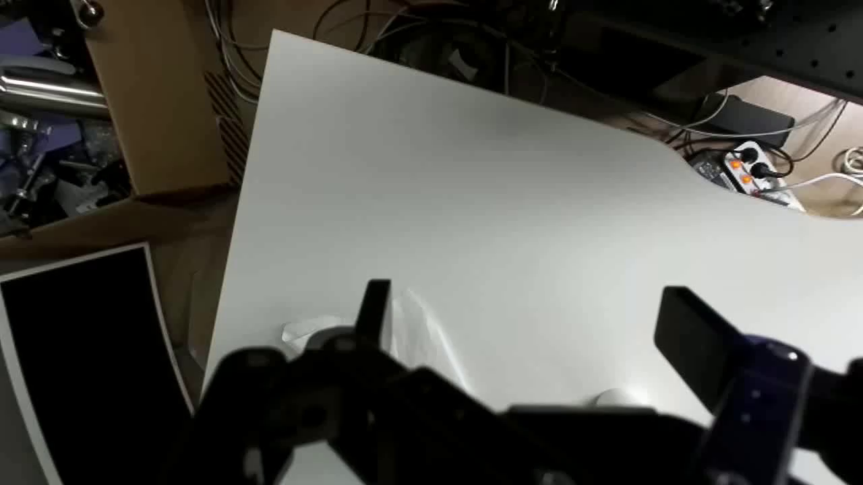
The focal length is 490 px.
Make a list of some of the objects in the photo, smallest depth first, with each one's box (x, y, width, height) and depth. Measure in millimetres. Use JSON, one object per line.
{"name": "silver metal cylinder", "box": [0, 67, 110, 52], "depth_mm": 897}
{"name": "cardboard box", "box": [0, 0, 231, 258], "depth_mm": 1028}
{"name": "white power strip", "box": [724, 141, 82, 71], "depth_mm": 1143}

